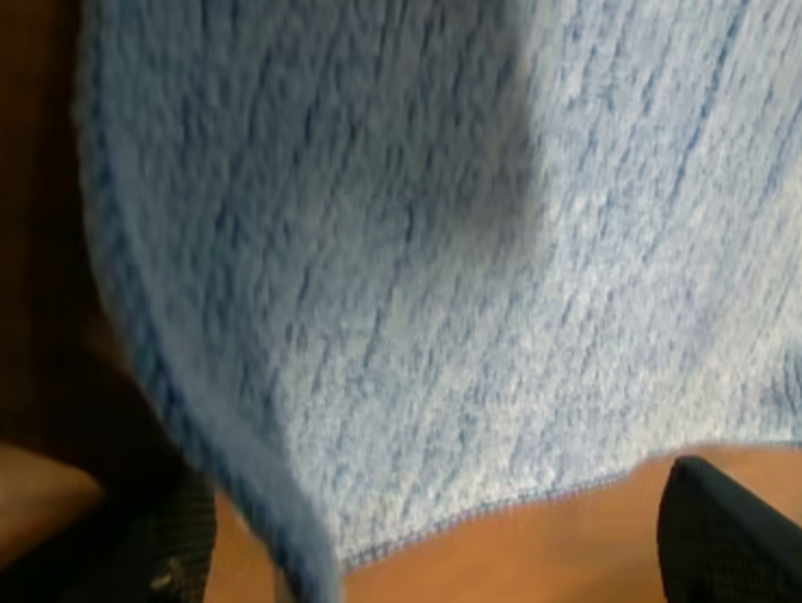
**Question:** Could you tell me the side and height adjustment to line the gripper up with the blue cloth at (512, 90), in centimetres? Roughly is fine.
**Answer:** right 1 centimeter and up 4 centimeters

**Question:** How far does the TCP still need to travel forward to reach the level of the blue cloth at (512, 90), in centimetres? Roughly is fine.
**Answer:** 4 centimeters

